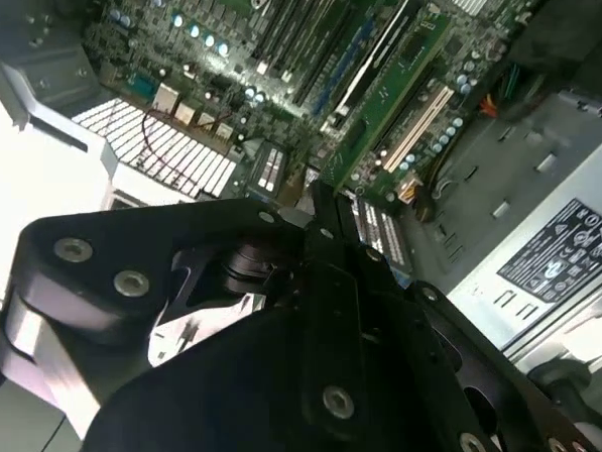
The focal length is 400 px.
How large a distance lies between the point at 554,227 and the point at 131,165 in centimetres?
25.6

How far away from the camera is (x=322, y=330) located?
0.079m

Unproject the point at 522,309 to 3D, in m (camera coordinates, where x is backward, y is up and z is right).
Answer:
(-0.270, -0.057, 0.151)

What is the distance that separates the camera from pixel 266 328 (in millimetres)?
81

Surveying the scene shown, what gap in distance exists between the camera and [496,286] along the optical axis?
0.859 ft

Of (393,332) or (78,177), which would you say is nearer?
(393,332)

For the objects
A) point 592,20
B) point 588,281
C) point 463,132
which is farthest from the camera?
point 463,132

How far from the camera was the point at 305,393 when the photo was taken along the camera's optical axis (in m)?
0.064

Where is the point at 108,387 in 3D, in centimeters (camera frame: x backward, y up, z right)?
(-6.6, -2.7, -3.2)

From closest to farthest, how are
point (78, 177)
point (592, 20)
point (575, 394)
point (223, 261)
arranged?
point (223, 261)
point (592, 20)
point (78, 177)
point (575, 394)

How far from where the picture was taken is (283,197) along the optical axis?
29.9cm

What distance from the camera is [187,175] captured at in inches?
11.26

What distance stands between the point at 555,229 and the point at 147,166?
260mm

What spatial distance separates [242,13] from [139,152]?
0.477ft

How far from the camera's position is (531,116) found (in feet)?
0.922

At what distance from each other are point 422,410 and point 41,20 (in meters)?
0.342

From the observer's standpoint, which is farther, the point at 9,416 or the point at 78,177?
the point at 9,416

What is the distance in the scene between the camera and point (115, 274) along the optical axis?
73 mm

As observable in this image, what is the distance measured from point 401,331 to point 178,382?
5.0 cm

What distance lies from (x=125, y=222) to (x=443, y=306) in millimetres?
90

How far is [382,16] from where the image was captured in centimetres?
27.6

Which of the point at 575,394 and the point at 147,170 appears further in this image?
the point at 575,394

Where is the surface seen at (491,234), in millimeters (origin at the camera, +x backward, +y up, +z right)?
(-260, -6, 124)
